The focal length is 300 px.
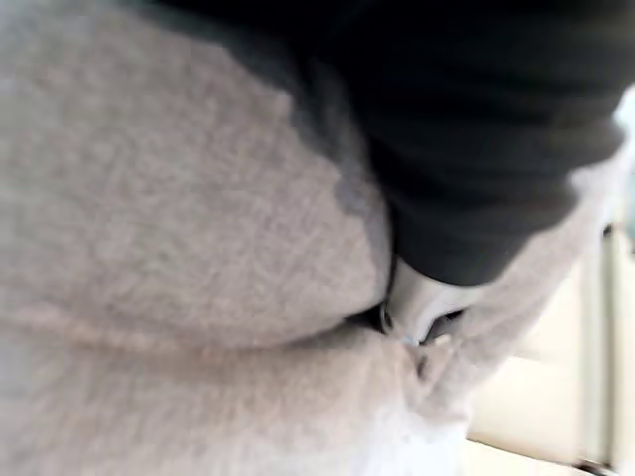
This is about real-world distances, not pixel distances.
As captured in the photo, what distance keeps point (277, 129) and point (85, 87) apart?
0.092ft

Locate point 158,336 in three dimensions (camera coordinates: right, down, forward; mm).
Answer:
(-35, 19, 62)

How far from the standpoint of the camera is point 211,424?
6.5cm

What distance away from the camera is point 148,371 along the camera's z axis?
0.061 metres

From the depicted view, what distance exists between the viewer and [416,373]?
11.0cm

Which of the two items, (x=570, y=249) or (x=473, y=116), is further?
(x=570, y=249)

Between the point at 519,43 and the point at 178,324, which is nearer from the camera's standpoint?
the point at 519,43

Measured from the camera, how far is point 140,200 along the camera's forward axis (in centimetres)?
5.0

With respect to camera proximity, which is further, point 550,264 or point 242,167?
point 550,264

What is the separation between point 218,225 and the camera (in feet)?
0.185

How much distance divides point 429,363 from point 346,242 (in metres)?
0.066

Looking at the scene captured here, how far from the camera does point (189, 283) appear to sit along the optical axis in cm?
5.9

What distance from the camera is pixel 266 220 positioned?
2.36 inches

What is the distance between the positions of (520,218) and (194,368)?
7.5cm

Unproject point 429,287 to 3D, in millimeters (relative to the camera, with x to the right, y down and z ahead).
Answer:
(26, 10, 76)

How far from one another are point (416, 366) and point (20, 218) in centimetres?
11.2

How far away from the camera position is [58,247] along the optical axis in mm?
48

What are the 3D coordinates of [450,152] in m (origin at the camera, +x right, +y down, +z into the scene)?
(0.022, -0.017, 0.054)

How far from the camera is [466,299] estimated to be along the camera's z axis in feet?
0.263

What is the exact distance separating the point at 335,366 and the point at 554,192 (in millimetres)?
65
